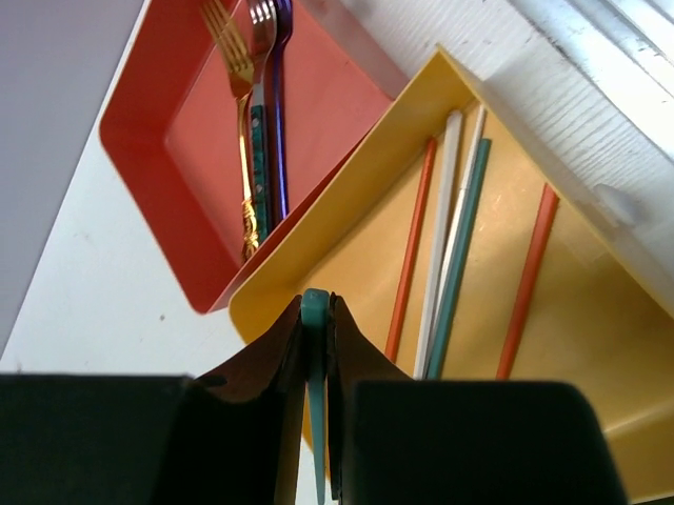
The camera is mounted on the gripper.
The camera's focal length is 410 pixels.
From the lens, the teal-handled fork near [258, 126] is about 11 inches away.
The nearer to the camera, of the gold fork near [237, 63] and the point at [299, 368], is the point at [299, 368].
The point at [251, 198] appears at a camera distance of 12 inches.
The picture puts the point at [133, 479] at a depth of 1 inch.
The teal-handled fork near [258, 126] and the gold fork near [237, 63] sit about 2 inches from each other.
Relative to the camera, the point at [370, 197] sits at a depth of 10 inches.
